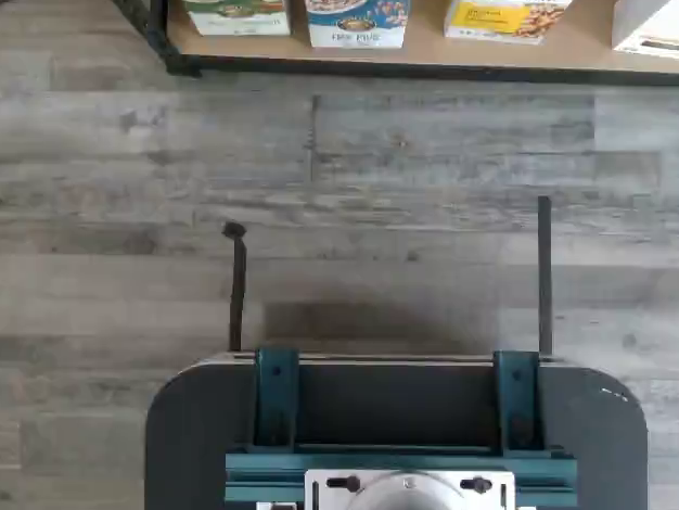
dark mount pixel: x=398, y=429
